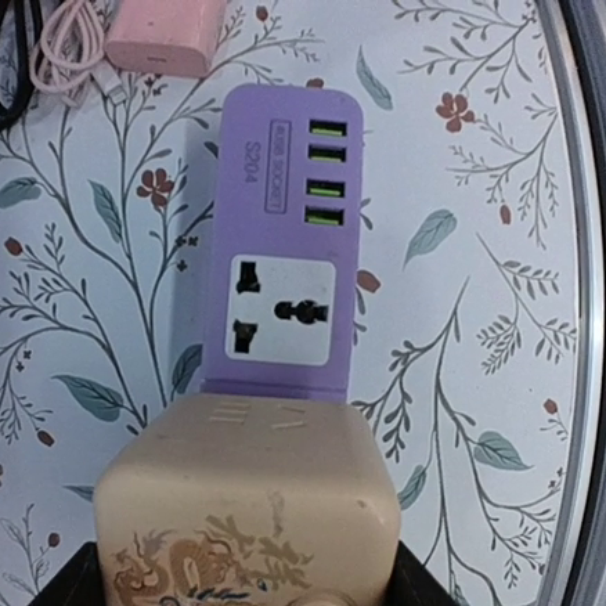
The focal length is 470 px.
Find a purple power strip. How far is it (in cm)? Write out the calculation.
Pixel: (291, 145)
Endpoints: (213, 237), (356, 247)
Size in the image = √((356 - 213)² + (247 - 237)²) = 143 px
Physical size ≈ 4.7 cm
Distance from the camera = focal length × physical size / size in the image = 470 × 4.7 / 143 = 15.4 cm
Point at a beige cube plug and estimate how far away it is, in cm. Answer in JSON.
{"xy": [248, 512], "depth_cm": 7.3}
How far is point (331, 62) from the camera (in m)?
0.177
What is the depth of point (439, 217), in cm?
17.8
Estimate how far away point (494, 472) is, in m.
0.181
